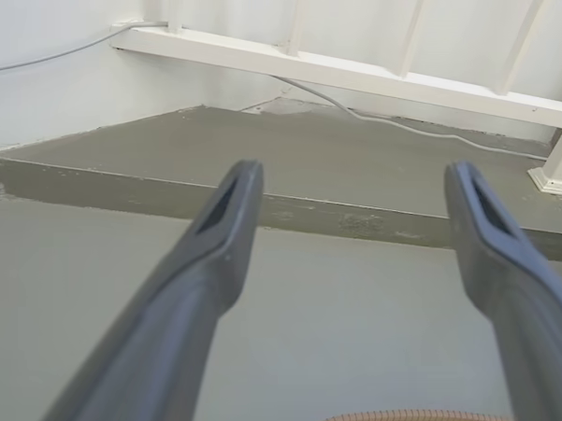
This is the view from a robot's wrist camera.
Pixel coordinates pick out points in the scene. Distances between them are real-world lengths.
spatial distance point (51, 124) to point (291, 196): 390 mm
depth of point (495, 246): 81 mm
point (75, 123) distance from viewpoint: 768 mm
